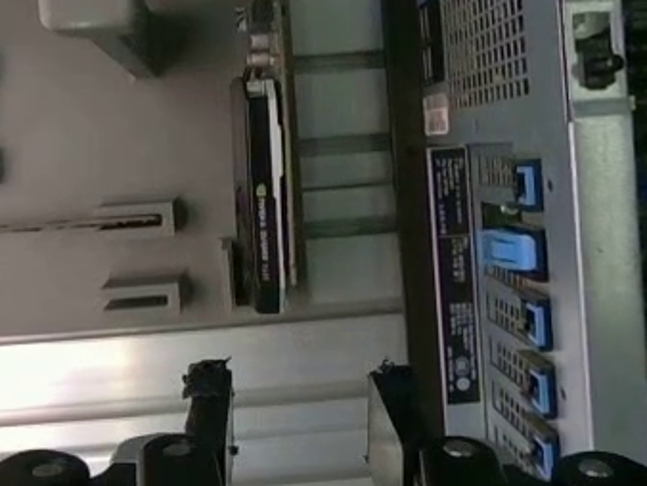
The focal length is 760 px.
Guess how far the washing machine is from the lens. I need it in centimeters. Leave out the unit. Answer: not in view
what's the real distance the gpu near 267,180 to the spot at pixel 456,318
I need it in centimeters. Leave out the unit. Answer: 12.8
